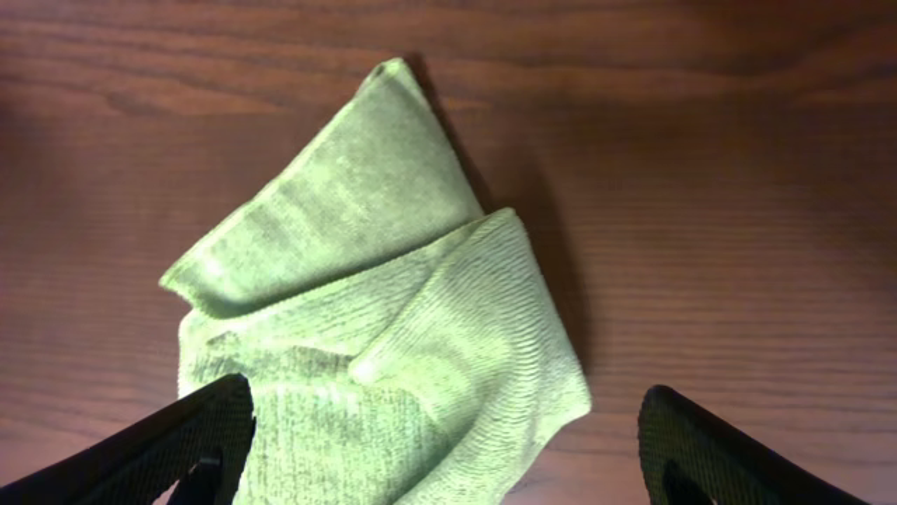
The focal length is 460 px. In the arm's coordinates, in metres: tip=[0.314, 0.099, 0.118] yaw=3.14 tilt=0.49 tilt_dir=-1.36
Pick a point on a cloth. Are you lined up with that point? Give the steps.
Cloth: pixel (366, 293)
Going straight down, the gripper lands at: (468, 353)
Offset right in the picture ≈ -0.044 m
Offset up in the picture ≈ 0.022 m
Picture right, in the arm's axes = (cos(yaw), sin(yaw)) = (cos(3.14), sin(3.14)) = (-1.000, 0.002)
Picture up, in the arm's axes = (-sin(yaw), cos(yaw)) = (-0.002, -1.000)
Move = offset right · picture right + offset up · picture up = -0.044 · (-1.000, 0.002) + 0.022 · (-0.002, -1.000) = (0.044, -0.022) m
Goal = tip + move = (0.314, 0.099) + (0.044, -0.022) = (0.358, 0.077) m
Distance to move = √(0.044² + (-0.022)²) = 0.049 m
Lined up (within 0.02 m)? 0.049 ≥ 0.02, so no
